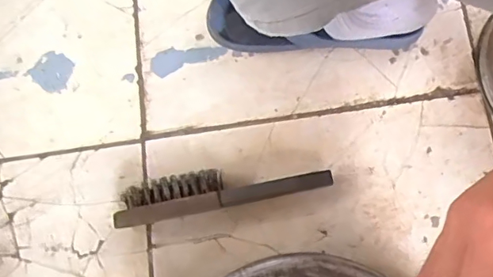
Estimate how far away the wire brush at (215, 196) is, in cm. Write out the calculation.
Opposite edges: (113, 214), (329, 170)
Actual span across the view ≈ 24.5 cm
Span in pixels = √((329 - 113)² + (214 - 170)²) = 220 px
Focal length ≈ 510 px
Distance = focal length · actual span / span in pixels = 510 · 24.5 / 220 = 56.8 cm
